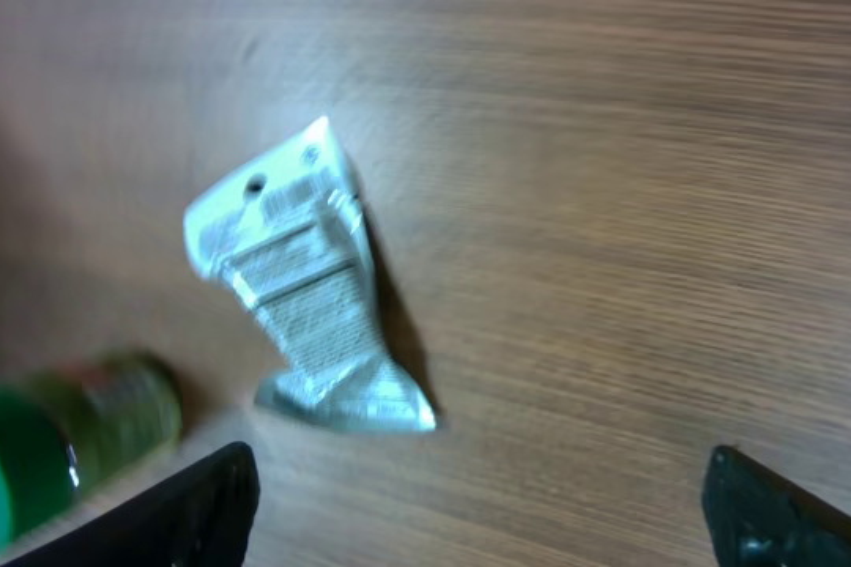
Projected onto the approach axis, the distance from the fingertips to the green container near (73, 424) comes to 9.4 cm.
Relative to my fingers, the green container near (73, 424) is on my left.
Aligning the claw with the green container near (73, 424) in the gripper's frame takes 17.1 cm left and 7.1 cm down.
